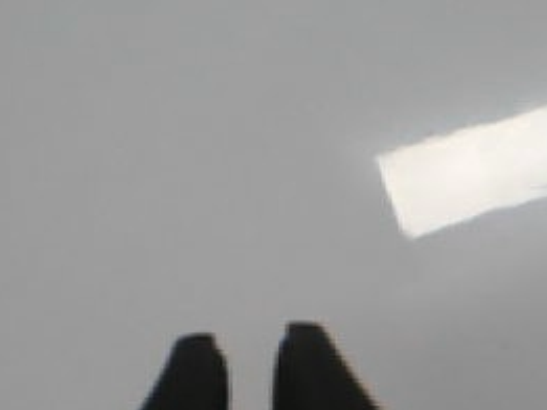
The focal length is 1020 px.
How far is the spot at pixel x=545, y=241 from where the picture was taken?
26.8 cm, roughly.
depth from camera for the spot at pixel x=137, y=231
Roughly 31.4 cm from the viewpoint.
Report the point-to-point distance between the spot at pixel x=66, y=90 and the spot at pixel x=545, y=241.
Roughly 16.7 cm in a straight line.
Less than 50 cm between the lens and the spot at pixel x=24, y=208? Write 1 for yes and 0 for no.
1
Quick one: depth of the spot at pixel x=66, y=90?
Around 34.4 cm.
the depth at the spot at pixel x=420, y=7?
About 30.4 cm from the camera.
